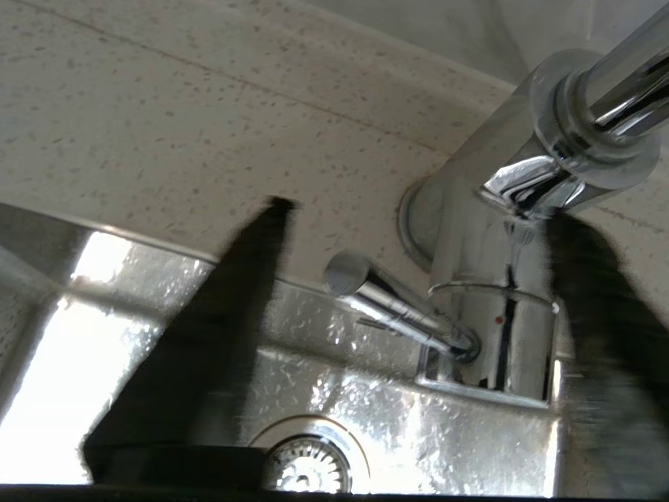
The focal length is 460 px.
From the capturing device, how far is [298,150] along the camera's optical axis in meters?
0.216

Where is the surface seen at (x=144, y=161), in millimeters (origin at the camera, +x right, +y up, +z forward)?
(-80, 38, 205)

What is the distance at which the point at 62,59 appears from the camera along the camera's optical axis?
0.690ft

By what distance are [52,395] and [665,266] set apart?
1.351 feet

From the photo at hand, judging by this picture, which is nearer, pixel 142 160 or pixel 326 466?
pixel 142 160

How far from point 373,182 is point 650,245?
15.8 cm

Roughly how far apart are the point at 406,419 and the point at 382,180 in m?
0.243

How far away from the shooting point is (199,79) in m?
0.217

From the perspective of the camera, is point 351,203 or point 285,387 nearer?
point 351,203

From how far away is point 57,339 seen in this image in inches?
14.32

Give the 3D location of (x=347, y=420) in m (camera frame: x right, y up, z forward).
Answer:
(0.011, -0.138, 0.378)

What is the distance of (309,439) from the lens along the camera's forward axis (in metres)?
0.370

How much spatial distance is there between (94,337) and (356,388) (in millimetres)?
208

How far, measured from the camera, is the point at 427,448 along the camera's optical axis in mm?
381

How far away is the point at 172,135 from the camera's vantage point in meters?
0.210

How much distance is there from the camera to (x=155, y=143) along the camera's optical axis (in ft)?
0.681

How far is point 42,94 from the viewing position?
8.08 inches

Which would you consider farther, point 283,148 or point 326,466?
point 326,466

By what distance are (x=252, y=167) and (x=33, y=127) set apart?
0.292 ft

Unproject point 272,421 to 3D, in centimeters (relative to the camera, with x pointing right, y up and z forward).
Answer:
(-4.8, -13.6, 37.3)

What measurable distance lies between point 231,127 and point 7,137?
88 mm
